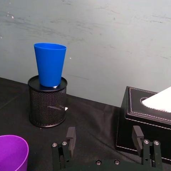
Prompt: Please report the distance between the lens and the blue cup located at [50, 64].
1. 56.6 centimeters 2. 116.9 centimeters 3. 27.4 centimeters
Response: 3

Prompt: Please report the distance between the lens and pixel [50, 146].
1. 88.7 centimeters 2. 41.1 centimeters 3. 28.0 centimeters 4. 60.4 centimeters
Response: 3

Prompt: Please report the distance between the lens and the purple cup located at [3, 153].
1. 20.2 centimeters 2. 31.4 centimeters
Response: 1

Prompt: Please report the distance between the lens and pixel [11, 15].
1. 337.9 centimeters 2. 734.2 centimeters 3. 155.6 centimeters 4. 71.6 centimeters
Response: 4

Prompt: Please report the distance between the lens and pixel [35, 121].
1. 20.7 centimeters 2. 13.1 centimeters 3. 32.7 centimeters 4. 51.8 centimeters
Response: 3

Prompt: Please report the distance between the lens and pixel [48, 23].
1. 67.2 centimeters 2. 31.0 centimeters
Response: 1

